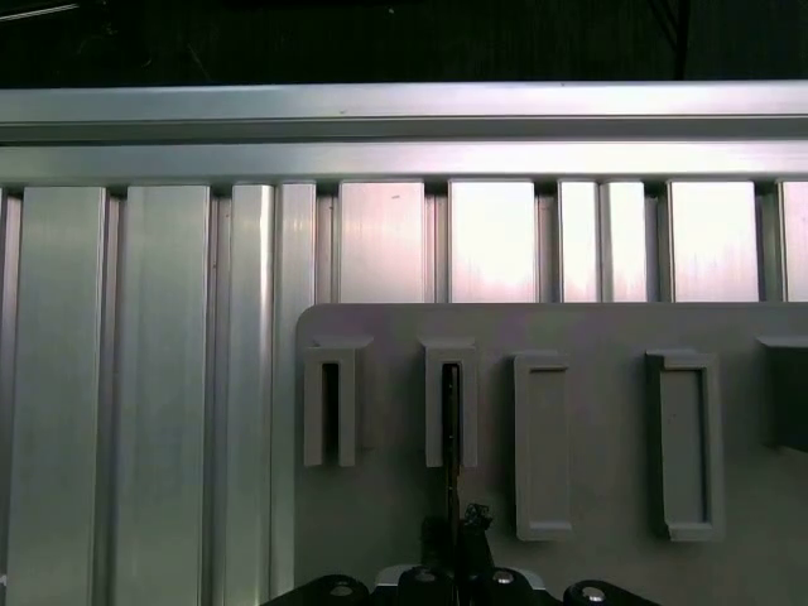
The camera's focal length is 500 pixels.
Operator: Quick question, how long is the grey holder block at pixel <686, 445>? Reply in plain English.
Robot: The overall length of the grey holder block at pixel <686, 445> works out to 6.0cm.
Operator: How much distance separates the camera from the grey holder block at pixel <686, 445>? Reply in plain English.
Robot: Along the camera's viewing axis, the grey holder block at pixel <686, 445> is 16.0cm out.
